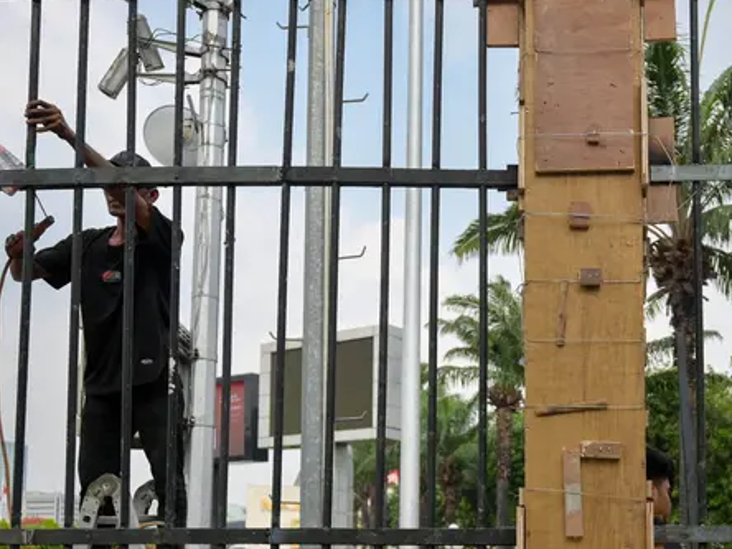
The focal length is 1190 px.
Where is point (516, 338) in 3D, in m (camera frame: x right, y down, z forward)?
(4.52, 1.91, 35.44)

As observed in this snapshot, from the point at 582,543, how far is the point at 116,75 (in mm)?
7019

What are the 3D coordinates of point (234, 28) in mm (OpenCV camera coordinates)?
(-356, -696, 3630)

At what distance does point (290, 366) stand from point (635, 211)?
15683 mm

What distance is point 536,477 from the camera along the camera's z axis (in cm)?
316

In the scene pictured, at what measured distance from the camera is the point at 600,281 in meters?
3.22

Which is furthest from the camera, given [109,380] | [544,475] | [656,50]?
[656,50]

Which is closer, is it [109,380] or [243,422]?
[109,380]

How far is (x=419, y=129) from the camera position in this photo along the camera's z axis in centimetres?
1376

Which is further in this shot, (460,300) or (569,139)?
(460,300)

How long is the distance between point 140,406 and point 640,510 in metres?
2.51

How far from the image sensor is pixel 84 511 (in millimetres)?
4730

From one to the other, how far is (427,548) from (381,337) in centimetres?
58

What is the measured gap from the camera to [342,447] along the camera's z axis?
45.6 feet

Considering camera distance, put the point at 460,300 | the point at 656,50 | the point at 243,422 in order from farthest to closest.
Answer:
the point at 460,300 > the point at 656,50 > the point at 243,422

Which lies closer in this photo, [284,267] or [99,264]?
[284,267]

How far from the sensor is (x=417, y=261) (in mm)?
13441

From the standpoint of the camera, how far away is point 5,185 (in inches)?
147

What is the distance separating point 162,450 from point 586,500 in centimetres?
250

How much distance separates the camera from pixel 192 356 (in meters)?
6.37

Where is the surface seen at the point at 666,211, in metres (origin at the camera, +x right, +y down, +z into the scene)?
(0.88, -0.19, 3.42)

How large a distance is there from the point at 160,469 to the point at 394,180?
7.55 feet

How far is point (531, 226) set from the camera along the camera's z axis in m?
3.32
